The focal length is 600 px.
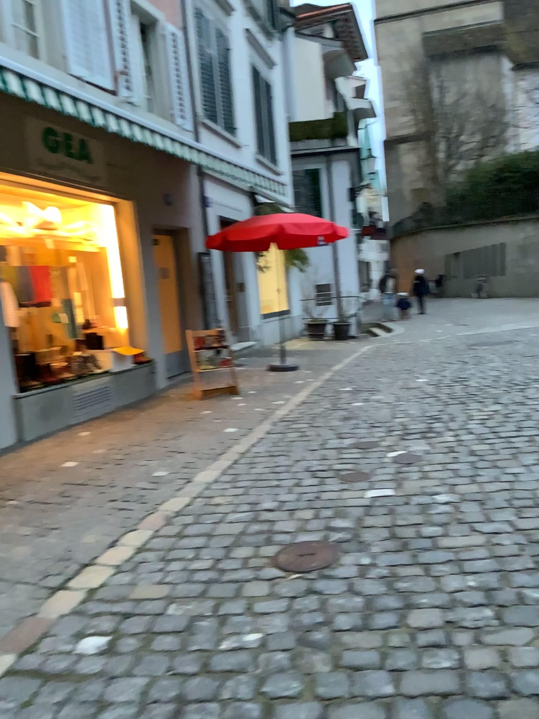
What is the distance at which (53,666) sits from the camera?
7.12ft

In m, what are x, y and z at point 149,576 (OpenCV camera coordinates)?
(-0.55, 1.03, 2.75)

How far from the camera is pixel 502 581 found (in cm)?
233

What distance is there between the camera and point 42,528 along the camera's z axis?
3.36 metres

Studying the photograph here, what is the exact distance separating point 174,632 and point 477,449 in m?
2.47

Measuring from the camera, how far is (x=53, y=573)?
2848 mm

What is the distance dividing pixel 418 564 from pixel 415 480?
3.45ft

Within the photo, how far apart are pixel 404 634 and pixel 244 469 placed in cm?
216

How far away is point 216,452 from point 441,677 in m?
2.87

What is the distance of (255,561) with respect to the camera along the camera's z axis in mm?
2773

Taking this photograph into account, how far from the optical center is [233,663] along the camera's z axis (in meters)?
2.04

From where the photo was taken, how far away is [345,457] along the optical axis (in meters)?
4.16

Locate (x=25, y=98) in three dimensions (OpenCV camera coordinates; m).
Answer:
(-1.46, -1.52, 3.59)

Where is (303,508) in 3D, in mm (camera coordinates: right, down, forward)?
(195, 876, 3340)

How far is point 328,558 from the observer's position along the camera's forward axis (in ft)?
8.87

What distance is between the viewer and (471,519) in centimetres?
292

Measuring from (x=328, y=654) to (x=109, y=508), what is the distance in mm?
1954
